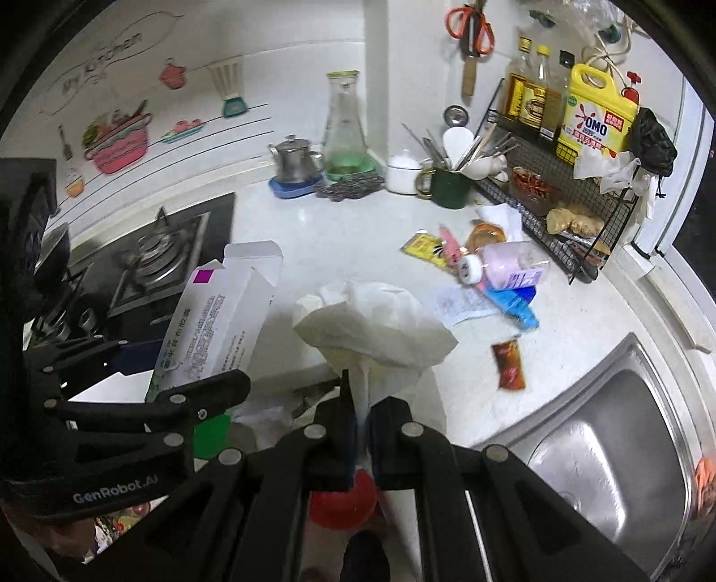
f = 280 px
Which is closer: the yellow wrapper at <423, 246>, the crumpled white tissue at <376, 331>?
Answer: the crumpled white tissue
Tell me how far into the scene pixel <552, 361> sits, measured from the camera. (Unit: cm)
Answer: about 28.9 centimetres
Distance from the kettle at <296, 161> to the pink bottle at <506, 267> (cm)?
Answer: about 44.7 centimetres
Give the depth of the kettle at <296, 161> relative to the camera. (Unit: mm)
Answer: about 500 millimetres
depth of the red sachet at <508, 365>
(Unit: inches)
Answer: about 11.1 inches
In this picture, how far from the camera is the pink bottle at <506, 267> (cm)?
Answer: about 32.1 centimetres
